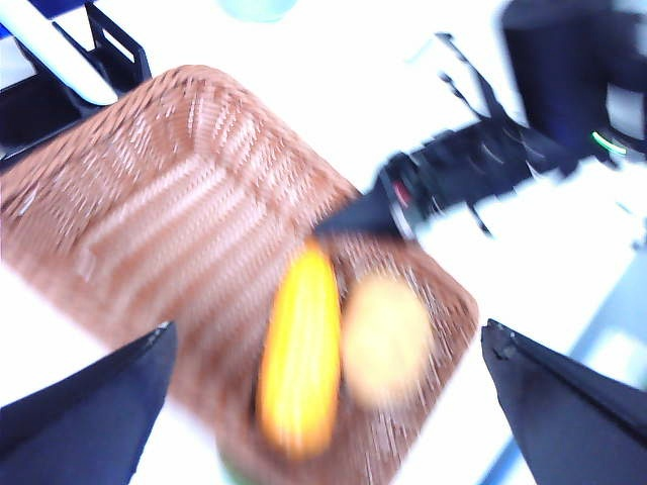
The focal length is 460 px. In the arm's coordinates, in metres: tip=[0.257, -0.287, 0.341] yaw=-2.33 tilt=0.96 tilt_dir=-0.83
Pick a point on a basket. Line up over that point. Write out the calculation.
Basket: at (163, 223)
Where the gripper would land: (301, 459)
Offset right in the picture ≈ -0.119 m
Offset up in the picture ≈ 0.174 m
Picture right, in the arm's axes = (cos(yaw), sin(yaw)) = (cos(-2.33), sin(-2.33)) = (-0.688, -0.725)
Picture up, in the arm's axes = (-sin(yaw), cos(yaw)) = (0.725, -0.688)
Move = offset right × picture right + offset up × picture up = -0.119 × (-0.688, -0.725) + 0.174 × (0.725, -0.688) = (0.208, -0.033) m
Goal = tip + move = (0.257, -0.287) + (0.208, -0.033) = (0.465, -0.320) m
Length of the move = √(0.208² + (-0.033)²) = 0.211 m
Lined up already (within 0.02 m)? 0.211 ≥ 0.02, so no
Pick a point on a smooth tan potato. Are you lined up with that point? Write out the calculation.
Smooth tan potato: at (386, 338)
Where the gripper would land: (301, 459)
Offset right in the picture ≈ 0.055 m
Offset up in the picture ≈ 0.070 m
Picture right, in the arm's axes = (cos(yaw), sin(yaw)) = (cos(-2.33), sin(-2.33)) = (-0.688, -0.725)
Picture up, in the arm's axes = (-sin(yaw), cos(yaw)) = (0.725, -0.688)
Move = offset right × picture right + offset up × picture up = 0.055 × (-0.688, -0.725) + 0.070 × (0.725, -0.688) = (0.013, -0.088) m
Goal = tip + move = (0.257, -0.287) + (0.013, -0.088) = (0.270, -0.375) m
Length of the move = √(0.013² + (-0.088)²) = 0.089 m
Lined up (within 0.02 m)? 0.089 ≥ 0.02, so no
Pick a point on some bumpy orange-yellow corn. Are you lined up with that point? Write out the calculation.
Bumpy orange-yellow corn: at (298, 349)
Where the gripper would land: (301, 459)
Offset right in the picture ≈ -0.005 m
Offset up in the picture ≈ 0.056 m
Picture right, in the arm's axes = (cos(yaw), sin(yaw)) = (cos(-2.33), sin(-2.33)) = (-0.688, -0.725)
Picture up, in the arm's axes = (-sin(yaw), cos(yaw)) = (0.725, -0.688)
Move = offset right × picture right + offset up × picture up = -0.005 × (-0.688, -0.725) + 0.056 × (0.725, -0.688) = (0.044, -0.035) m
Goal = tip + move = (0.257, -0.287) + (0.044, -0.035) = (0.301, -0.322) m
Length of the move = √(0.044² + (-0.035)²) = 0.056 m
Lined up (within 0.02 m)? 0.056 ≥ 0.02, so no
